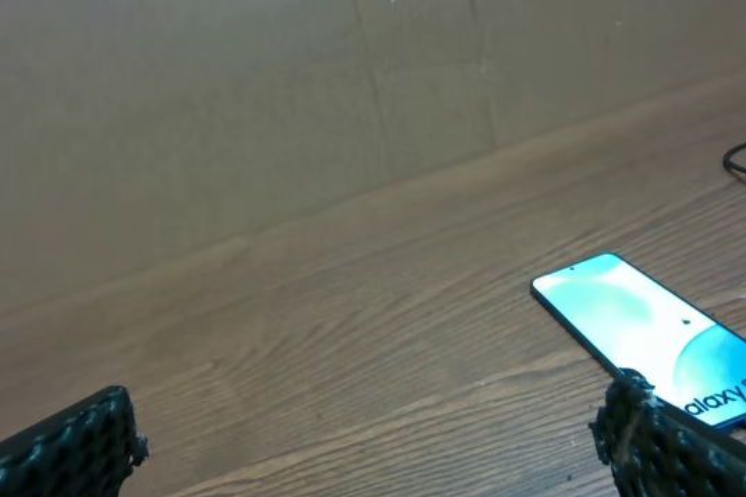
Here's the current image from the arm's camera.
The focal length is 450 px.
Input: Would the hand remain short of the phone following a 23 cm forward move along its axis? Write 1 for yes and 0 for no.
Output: 0
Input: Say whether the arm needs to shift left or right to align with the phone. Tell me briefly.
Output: I'm going with right.
